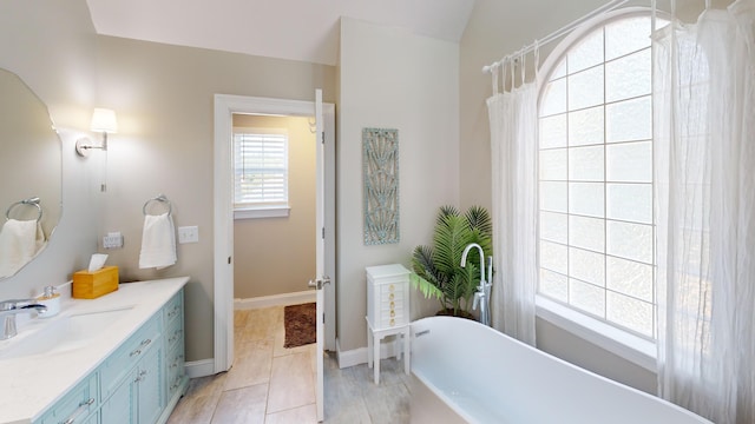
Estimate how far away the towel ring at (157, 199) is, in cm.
215.0
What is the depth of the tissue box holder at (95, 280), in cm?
173.6
